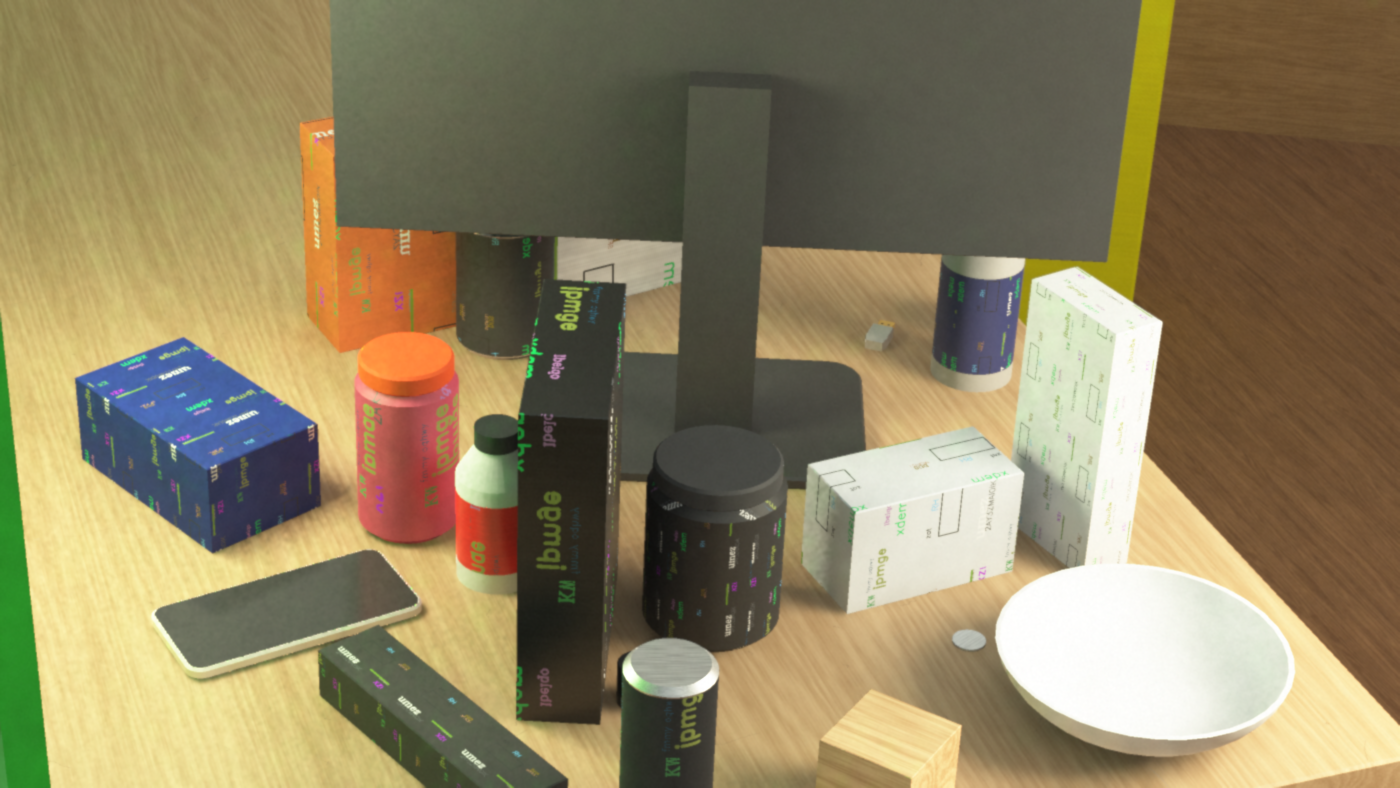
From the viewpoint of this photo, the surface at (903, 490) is 5.6 ft away.
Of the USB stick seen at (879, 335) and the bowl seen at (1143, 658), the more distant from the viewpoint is the USB stick.
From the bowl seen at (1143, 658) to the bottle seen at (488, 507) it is 1.4 ft.
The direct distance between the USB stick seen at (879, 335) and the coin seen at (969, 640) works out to 1.3 ft.
